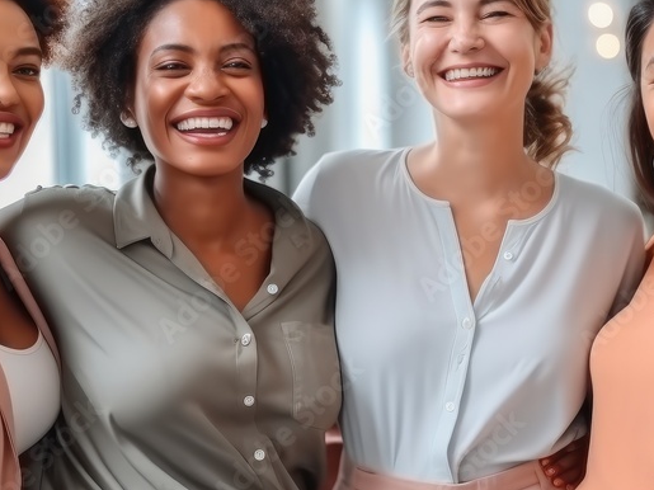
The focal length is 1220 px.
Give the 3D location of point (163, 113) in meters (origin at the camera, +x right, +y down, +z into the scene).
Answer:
(-0.27, -0.22, 2.06)

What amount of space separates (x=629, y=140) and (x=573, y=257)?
26 centimetres

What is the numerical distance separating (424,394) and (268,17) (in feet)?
2.32

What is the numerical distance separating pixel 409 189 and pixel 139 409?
659 mm

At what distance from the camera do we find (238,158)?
2.07 meters

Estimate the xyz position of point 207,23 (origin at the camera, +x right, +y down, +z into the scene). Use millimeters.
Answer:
(-203, -377, 2085)

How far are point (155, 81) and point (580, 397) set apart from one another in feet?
2.95

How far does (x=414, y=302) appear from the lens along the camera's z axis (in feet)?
6.88

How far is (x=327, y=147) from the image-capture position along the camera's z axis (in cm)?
630

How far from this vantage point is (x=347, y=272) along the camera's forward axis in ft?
7.15

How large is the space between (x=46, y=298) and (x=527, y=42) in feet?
3.12

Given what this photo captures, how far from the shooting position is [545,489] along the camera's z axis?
205 cm

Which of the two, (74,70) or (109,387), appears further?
(74,70)

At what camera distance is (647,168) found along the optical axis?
2.19m

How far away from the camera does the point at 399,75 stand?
730 cm

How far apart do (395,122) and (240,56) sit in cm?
543

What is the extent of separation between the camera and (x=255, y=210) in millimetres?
2223

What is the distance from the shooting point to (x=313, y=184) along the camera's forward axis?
2.34m

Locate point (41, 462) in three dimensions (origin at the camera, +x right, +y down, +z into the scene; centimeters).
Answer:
(-47, 36, 202)
